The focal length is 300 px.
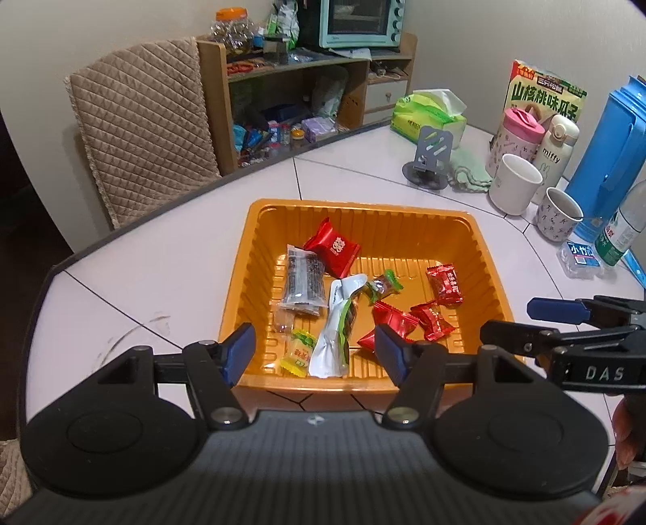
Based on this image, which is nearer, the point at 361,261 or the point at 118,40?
the point at 361,261

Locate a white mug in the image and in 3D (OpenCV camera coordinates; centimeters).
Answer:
(515, 189), at (33.0, -10.9, 40.9)

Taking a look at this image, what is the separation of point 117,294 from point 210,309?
13.5 cm

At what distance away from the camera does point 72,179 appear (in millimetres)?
891

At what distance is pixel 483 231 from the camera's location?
0.424 m

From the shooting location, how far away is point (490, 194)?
0.467 m

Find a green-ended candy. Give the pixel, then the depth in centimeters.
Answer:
[384,284], 33.0 centimeters

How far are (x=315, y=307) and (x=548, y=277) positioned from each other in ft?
1.214

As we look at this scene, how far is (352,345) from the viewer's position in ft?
0.975

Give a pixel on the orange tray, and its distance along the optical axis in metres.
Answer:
[363, 210], 0.340 metres

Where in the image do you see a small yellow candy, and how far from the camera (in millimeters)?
[300,351], 276 millimeters

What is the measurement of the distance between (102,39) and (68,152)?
44.8 centimetres

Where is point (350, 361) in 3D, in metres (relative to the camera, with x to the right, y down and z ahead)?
(0.035, 0.105, 0.284)

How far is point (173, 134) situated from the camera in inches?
33.81

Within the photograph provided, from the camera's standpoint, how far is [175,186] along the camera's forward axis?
97.6cm

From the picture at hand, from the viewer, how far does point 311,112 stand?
1.240 metres

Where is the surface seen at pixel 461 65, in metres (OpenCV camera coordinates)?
(0.610, -0.795, 0.966)

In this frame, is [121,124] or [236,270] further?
[121,124]

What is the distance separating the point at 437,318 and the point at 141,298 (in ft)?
1.136

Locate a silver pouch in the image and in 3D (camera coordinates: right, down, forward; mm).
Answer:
(337,329), at (21, 70, 282)

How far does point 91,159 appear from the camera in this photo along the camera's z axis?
0.711 meters

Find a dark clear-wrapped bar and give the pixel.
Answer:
(303, 278)

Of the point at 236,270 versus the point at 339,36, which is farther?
the point at 339,36
